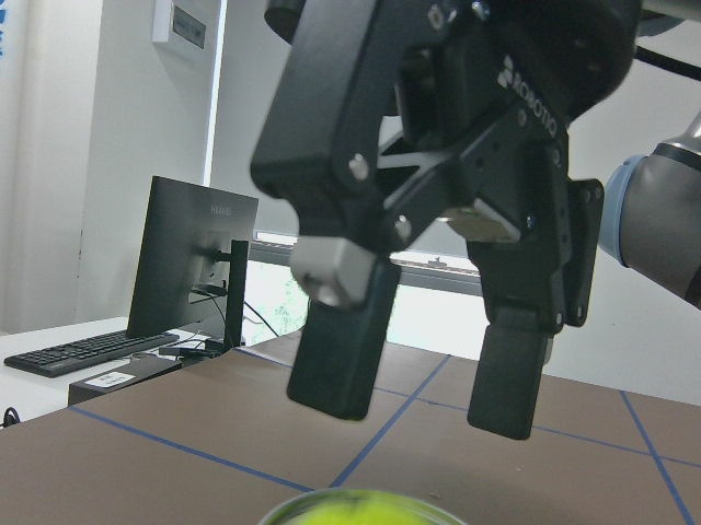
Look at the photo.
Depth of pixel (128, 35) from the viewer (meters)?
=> 2.26 m
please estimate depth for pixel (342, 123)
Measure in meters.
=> 0.11 m
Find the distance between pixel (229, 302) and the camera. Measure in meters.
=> 1.22 m
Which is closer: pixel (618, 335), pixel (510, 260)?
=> pixel (510, 260)
